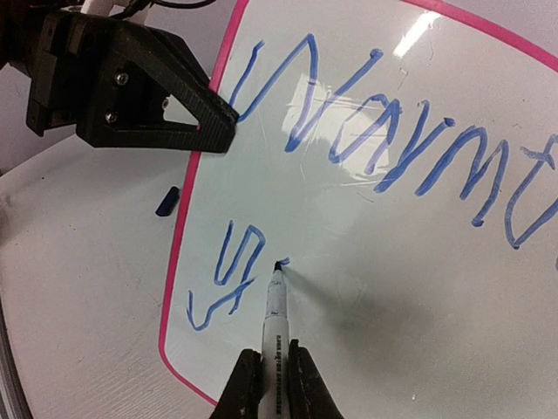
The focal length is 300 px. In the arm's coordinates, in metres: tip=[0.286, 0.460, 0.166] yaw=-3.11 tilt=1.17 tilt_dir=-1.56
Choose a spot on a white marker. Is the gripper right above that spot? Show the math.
White marker: pixel (274, 403)
Where the gripper would land: (278, 360)
Offset right in the image: about -0.003 m
Offset up in the image: about -0.017 m
Image right, in the arm's axes = (cos(yaw), sin(yaw)) = (cos(-3.11), sin(-3.11)) = (-1.000, -0.032)
Image up, in the arm's axes = (-sin(yaw), cos(yaw)) = (0.032, -1.000)
Move = offset right * image right + offset up * image up = -0.003 * (-1.000, -0.032) + (-0.017) * (0.032, -1.000) = (0.002, 0.017) m
Goal = tip + move = (0.286, 0.460) + (0.002, 0.017) = (0.288, 0.477) m
Distance to move = sqrt(0.002^2 + 0.017^2) = 0.017 m
Lined up (within 0.02 m)? 0.017 < 0.02, so yes
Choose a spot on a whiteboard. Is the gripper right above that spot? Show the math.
Whiteboard: pixel (384, 168)
Where the gripper would land: (278, 360)
Offset right in the image: about 0.041 m
Offset up in the image: about 0.063 m
Image right, in the arm's axes = (cos(yaw), sin(yaw)) = (cos(-3.11), sin(-3.11)) = (-1.000, -0.032)
Image up, in the arm's axes = (-sin(yaw), cos(yaw)) = (0.032, -1.000)
Move = offset right * image right + offset up * image up = 0.041 * (-1.000, -0.032) + 0.063 * (0.032, -1.000) = (-0.039, -0.064) m
Goal = tip + move = (0.286, 0.460) + (-0.039, -0.064) = (0.247, 0.396) m
Distance to move = sqrt((-0.039)^2 + (-0.064)^2) = 0.075 m
Lined up (within 0.02 m)? 0.075 >= 0.02, so no
